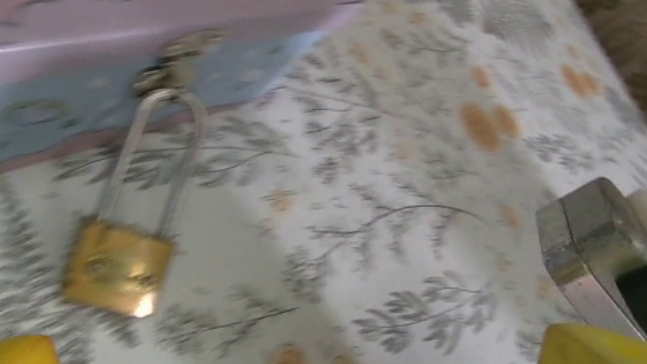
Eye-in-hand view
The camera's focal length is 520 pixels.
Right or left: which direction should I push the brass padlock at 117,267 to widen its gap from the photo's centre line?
Left
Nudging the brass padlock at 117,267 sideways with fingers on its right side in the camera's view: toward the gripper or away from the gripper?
Away from the gripper
